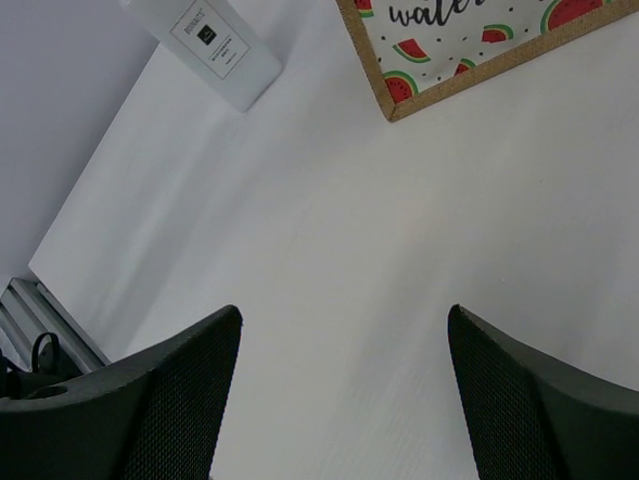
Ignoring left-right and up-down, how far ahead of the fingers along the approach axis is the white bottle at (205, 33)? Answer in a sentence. The along-axis distance from the fingertips to the white bottle at (205, 33) works out to 0.364 meters.
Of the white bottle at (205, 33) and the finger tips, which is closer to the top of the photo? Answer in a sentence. The white bottle at (205, 33) is closer to the top edge than the finger tips.
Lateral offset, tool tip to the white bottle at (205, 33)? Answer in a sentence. The sideways correction needed to align the end effector with the white bottle at (205, 33) is 0.142 meters to the left.
